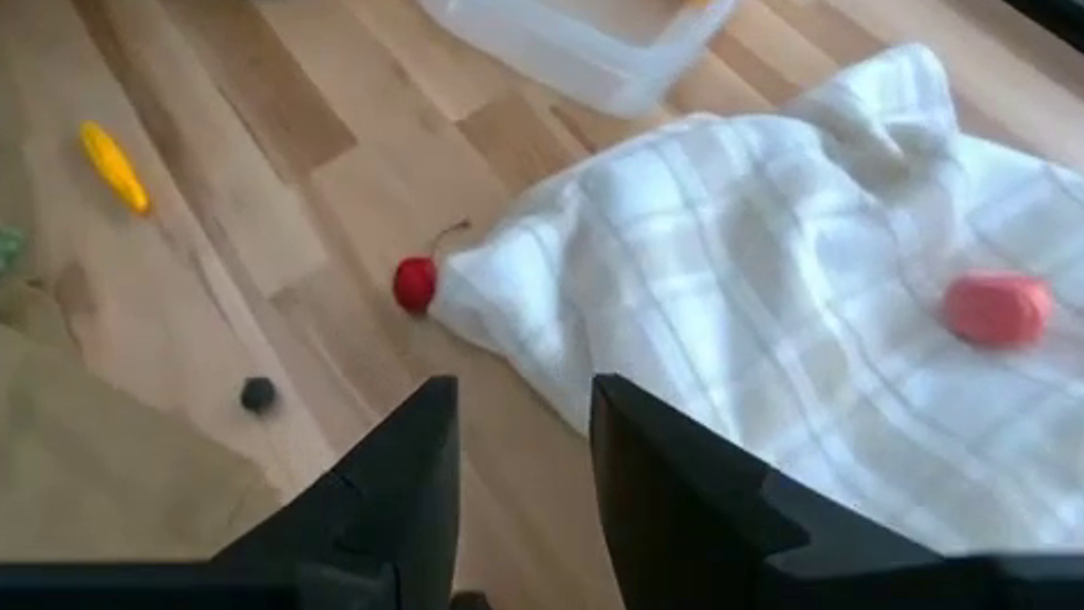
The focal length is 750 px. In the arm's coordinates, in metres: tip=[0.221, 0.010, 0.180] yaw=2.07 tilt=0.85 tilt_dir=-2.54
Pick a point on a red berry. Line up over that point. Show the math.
Red berry: at (415, 279)
Going straight down, the gripper lands at: (548, 567)
Error right in the image ~ -0.051 m
Error up in the image ~ 0.112 m
Image right, in the arm's axes = (cos(yaw), sin(yaw)) = (cos(2.07), sin(2.07)) = (-0.479, 0.878)
Image up, in the arm's axes = (-sin(yaw), cos(yaw)) = (-0.878, -0.479)
Move = error right * image right + error up * image up = -0.051 * (-0.479, 0.878) + 0.112 * (-0.878, -0.479) = (-0.074, -0.098) m
New position = tip + move = (0.221, 0.010) + (-0.074, -0.098) = (0.147, -0.088) m
Length of the move = sqrt((-0.074)**2 + (-0.098)**2) = 0.123 m
Already lined up (within 0.02 m)? 0.123 >= 0.02, so no
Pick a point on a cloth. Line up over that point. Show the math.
Cloth: at (728, 265)
Going straight down, the gripper lands at: (548, 567)
Error right in the image ~ 0.077 m
Error up in the image ~ 0.110 m
Image right, in the arm's axes = (cos(yaw), sin(yaw)) = (cos(2.07), sin(2.07)) = (-0.479, 0.878)
Image up, in the arm's axes = (-sin(yaw), cos(yaw)) = (-0.878, -0.479)
Move = error right * image right + error up * image up = 0.077 * (-0.479, 0.878) + 0.110 * (-0.878, -0.479) = (-0.133, 0.015) m
New position = tip + move = (0.221, 0.010) + (-0.133, 0.015) = (0.088, 0.025) m
Length of the move = sqrt((-0.133)**2 + 0.015**2) = 0.134 m
Already lined up (within 0.02 m)? 0.134 >= 0.02, so no
